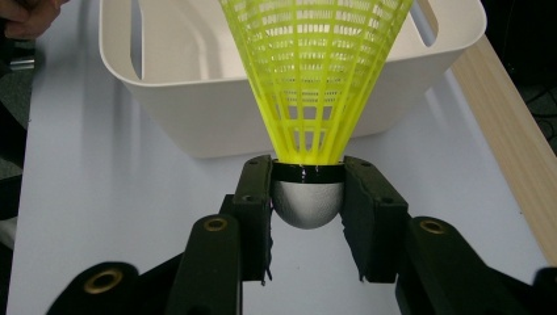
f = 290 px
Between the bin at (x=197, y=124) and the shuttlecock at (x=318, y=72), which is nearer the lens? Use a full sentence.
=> Weighing the shuttlecock at (x=318, y=72) against the bin at (x=197, y=124) for camera distance, the nearer is the shuttlecock.
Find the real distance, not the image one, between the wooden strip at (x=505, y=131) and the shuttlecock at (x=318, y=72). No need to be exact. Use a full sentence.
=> The distance of the wooden strip at (x=505, y=131) from the shuttlecock at (x=318, y=72) is about 41cm.
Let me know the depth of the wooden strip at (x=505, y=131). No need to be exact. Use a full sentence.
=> Along the camera's viewing axis, the wooden strip at (x=505, y=131) is 37cm out.
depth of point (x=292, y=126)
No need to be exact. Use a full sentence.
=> From where the picture was taken, point (x=292, y=126) is about 9cm away.
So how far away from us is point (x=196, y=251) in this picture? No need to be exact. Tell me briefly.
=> The range from the camera to point (x=196, y=251) is 6cm.
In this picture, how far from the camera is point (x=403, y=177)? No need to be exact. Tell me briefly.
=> The distance between the lens and point (x=403, y=177) is 31cm.
